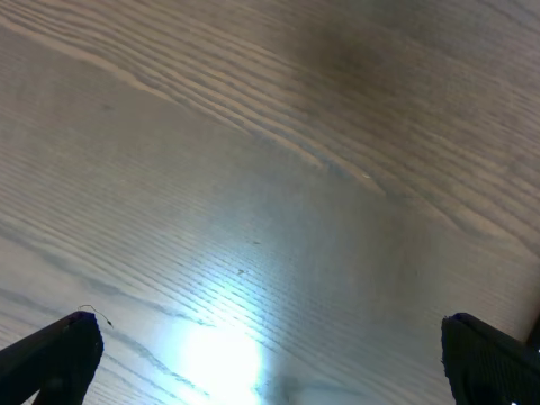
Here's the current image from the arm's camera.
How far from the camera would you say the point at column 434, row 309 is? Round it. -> 35 centimetres
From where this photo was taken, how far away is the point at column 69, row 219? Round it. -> 36 centimetres
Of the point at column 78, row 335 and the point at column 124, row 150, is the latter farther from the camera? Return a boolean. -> true
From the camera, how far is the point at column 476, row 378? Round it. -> 8 centimetres
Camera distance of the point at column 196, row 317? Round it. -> 35 centimetres
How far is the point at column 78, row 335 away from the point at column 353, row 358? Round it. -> 31 centimetres
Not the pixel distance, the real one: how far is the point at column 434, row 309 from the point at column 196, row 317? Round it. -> 23 centimetres
